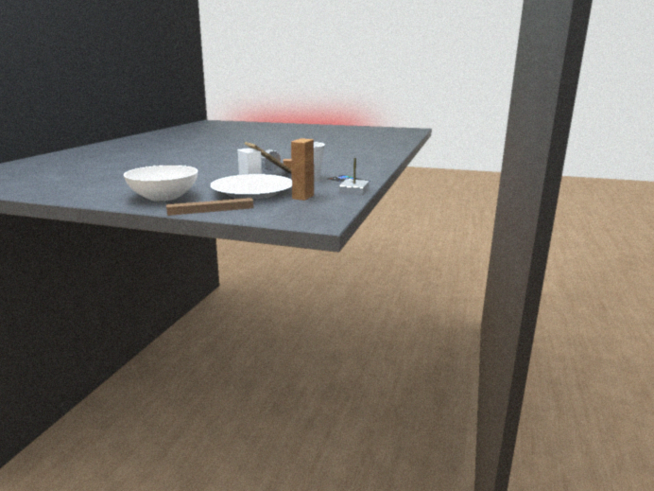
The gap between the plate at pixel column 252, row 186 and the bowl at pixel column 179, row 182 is 3 cm.
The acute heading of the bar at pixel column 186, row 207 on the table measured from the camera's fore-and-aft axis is 71 deg.
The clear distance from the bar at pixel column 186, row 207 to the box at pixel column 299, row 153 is 9 cm.
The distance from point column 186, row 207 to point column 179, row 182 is 8 cm.
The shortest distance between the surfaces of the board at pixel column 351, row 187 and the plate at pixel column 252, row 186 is 9 cm.
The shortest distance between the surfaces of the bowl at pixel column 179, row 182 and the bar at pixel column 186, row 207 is 5 cm.
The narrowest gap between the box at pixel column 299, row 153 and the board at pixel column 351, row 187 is 5 cm.
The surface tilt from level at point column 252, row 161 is 90 deg.
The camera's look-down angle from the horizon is 20 deg.
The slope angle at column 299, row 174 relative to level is 90 deg.
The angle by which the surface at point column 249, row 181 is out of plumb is 68 deg.
